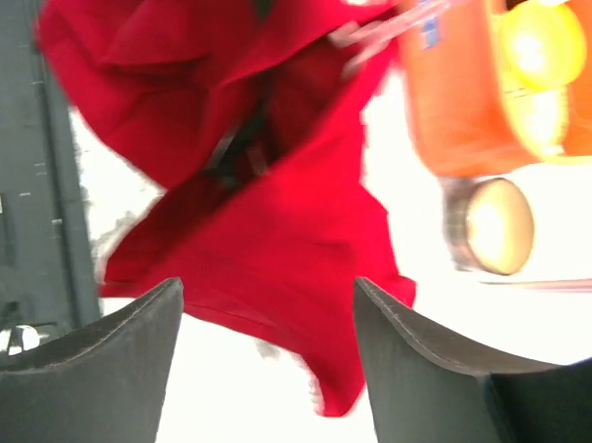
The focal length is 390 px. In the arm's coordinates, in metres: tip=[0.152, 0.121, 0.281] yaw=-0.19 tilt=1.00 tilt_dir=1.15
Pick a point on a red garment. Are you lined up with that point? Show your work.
Red garment: at (160, 73)
Spot straight below the gripper: (186, 277)
Gap right in the picture ≈ -0.033 m
Gap up in the picture ≈ 0.195 m
Picture right, in the arm's axes = (cos(yaw), sin(yaw)) = (cos(-0.19), sin(-0.19)) = (0.982, -0.189)
Picture up, in the arm's axes = (-sin(yaw), cos(yaw)) = (0.189, 0.982)
Move = gap right × picture right + gap up × picture up = -0.033 × (0.982, -0.189) + 0.195 × (0.189, 0.982) = (0.004, 0.198) m
Target = tip + move = (0.152, 0.121) + (0.004, 0.198) = (0.156, 0.319) m
Length of the move = √(0.004² + 0.198²) = 0.198 m
Lined up (within 0.02 m)? 0.198 ≥ 0.02, so no
